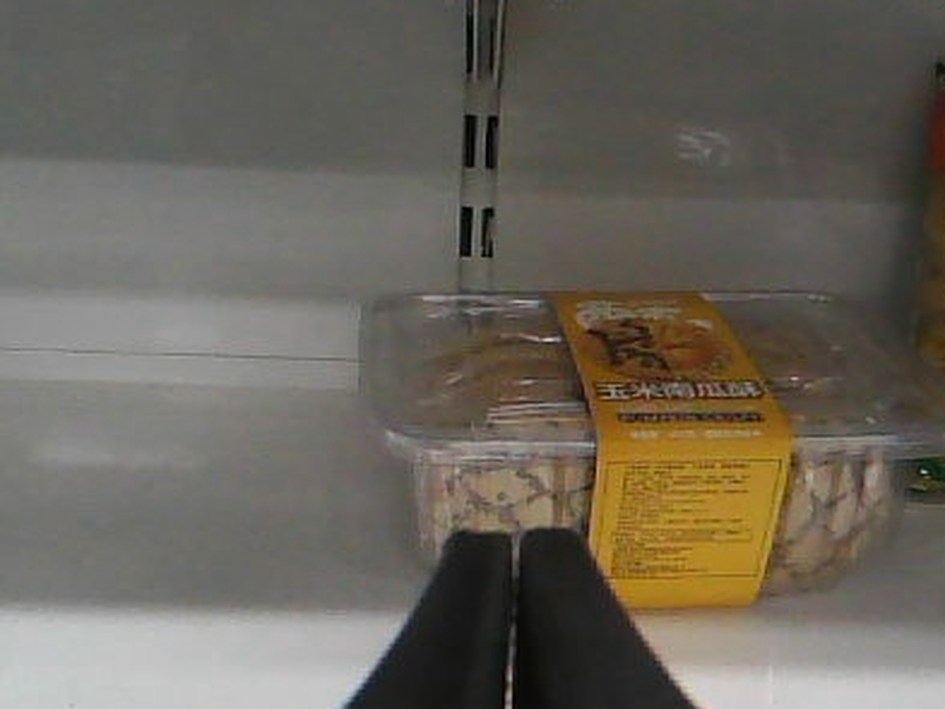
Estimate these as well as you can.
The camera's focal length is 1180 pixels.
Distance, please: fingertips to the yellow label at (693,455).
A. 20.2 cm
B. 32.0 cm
B
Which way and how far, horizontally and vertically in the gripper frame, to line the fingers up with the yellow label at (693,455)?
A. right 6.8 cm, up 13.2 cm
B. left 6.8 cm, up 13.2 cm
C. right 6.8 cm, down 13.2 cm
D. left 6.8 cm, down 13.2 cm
C
